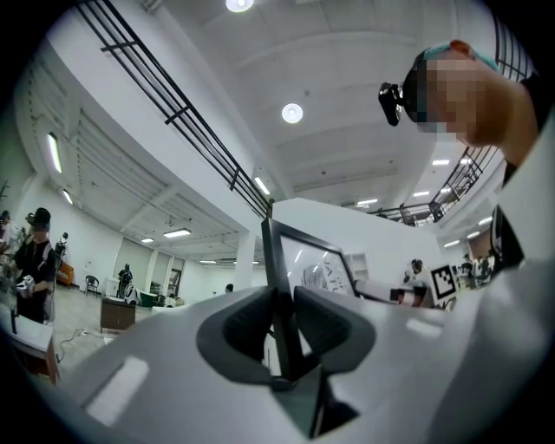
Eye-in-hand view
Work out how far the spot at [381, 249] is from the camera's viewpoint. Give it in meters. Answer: Around 2.283 meters
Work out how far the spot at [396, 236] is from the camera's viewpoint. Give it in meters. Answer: Around 2.290 meters
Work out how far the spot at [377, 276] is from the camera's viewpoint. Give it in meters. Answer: Around 2.077 meters
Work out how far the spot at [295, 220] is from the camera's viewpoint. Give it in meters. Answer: Around 3.372 meters
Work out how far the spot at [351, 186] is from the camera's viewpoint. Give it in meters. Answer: Around 6.293 meters
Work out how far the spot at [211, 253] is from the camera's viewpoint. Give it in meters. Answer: Around 5.469 meters
